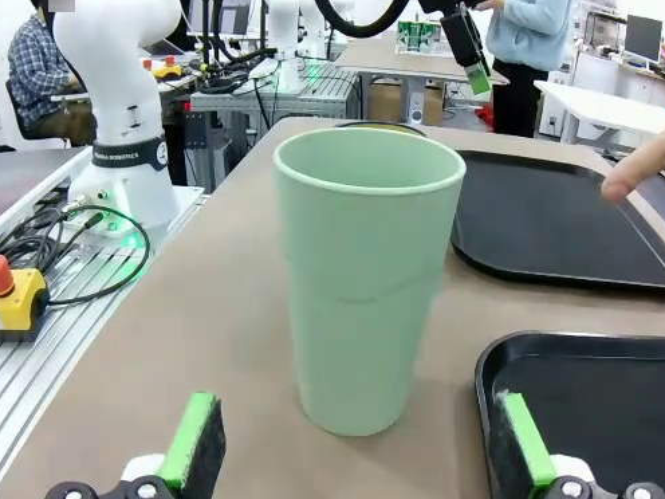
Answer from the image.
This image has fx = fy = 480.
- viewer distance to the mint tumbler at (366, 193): 18.1 cm
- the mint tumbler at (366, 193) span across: 7.1 cm
